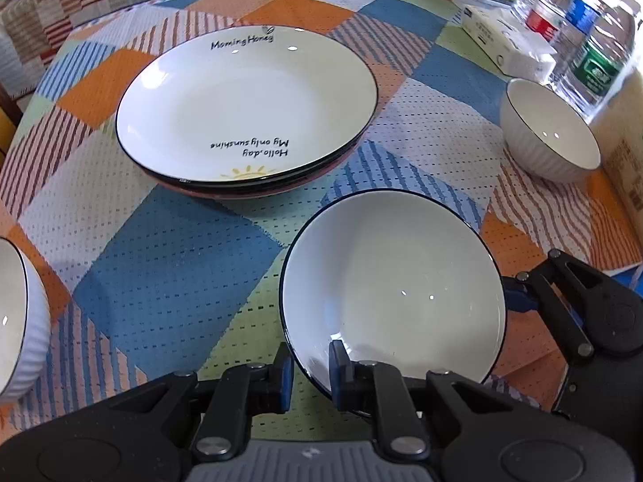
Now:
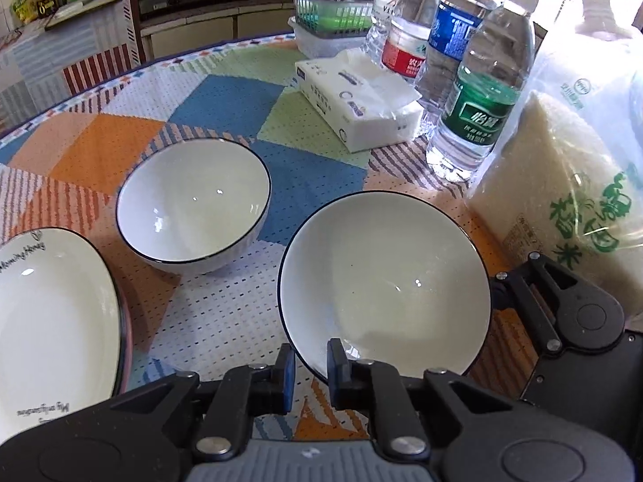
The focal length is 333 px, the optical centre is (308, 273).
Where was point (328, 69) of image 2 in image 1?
[489, 15]
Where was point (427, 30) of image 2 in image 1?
[563, 11]
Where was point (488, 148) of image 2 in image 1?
[600, 96]
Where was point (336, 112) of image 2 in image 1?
[498, 42]
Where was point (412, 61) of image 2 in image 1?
[549, 29]
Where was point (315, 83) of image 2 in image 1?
[480, 21]
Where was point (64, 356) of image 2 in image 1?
[287, 110]
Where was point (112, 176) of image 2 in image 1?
[314, 30]
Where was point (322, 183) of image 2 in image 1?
[487, 83]
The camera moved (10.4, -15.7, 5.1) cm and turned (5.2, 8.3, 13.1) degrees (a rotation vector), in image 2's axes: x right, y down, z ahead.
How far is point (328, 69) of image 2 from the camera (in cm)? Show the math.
Match in image 1: (489, 15)
Lens distortion: too large to triangulate
Depth by eye: about 33.3 cm
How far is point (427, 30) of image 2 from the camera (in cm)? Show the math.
Match in image 1: (563, 11)
Lens distortion: too large to triangulate
Depth by eye: about 27.6 cm
